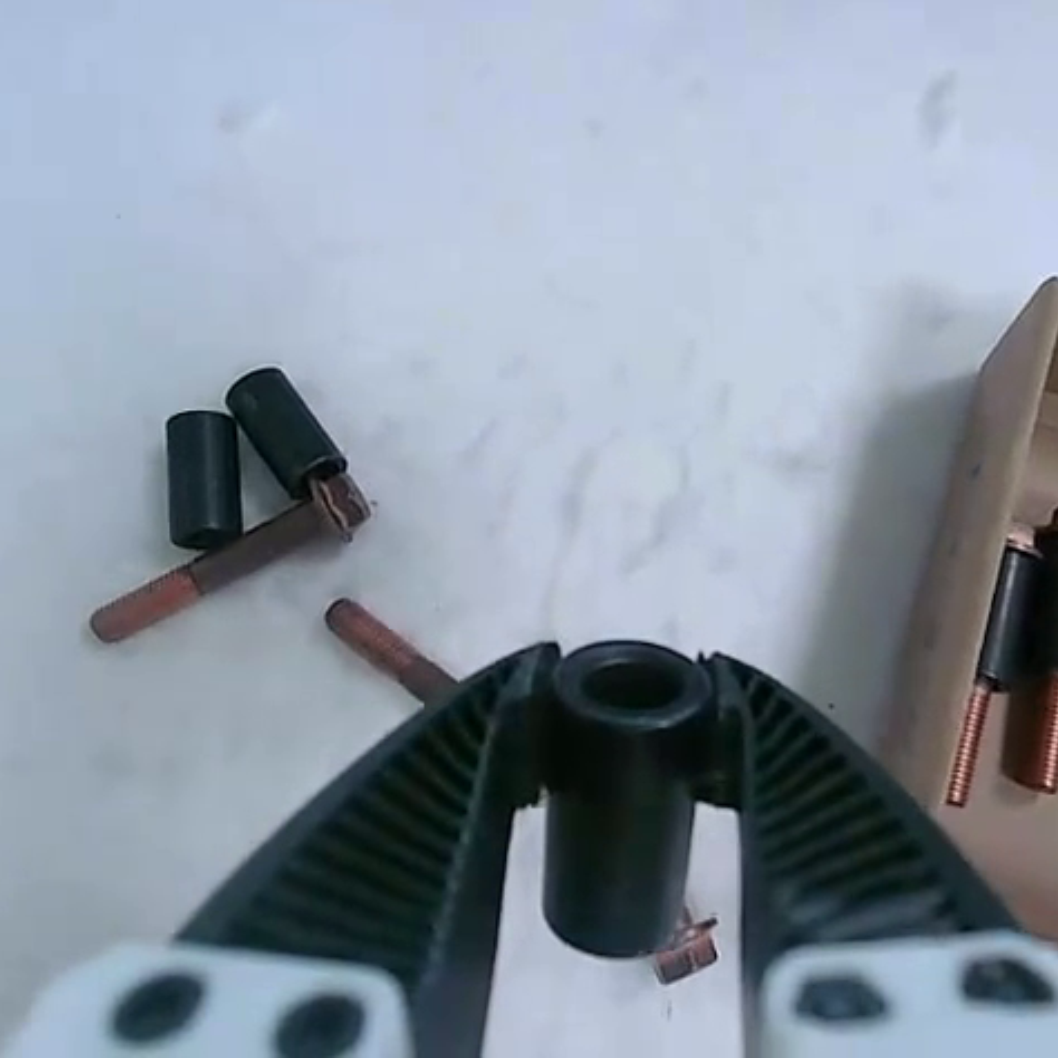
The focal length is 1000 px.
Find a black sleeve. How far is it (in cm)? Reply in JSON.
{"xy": [623, 847], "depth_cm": 12.3}
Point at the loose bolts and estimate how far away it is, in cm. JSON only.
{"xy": [217, 574], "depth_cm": 26.1}
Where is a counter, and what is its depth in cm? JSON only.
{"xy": [594, 213], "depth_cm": 30.3}
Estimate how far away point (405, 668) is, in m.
0.26
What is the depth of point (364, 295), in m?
0.29
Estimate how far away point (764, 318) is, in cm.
29.5
